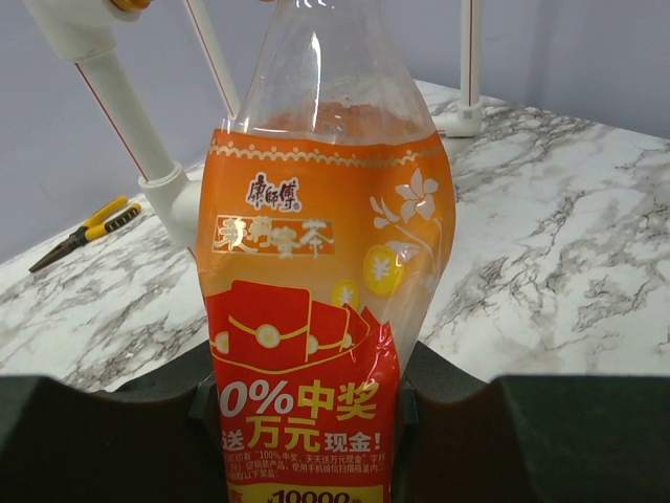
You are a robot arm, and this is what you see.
d_depth(the point at column 615, row 146, the point at column 519, row 286):
5.2 inches
larger camera distance the point at column 572, row 282 or the point at column 348, row 321:
The point at column 572, row 282
measured distance the point at column 281, row 443 to the point at column 519, row 286:
14.2 inches
the point at column 493, row 321 camera range:
14.4 inches
the point at column 328, row 41 depth from viewpoint:
3.4 inches
the point at column 281, row 443 distance from lens:
3.0 inches
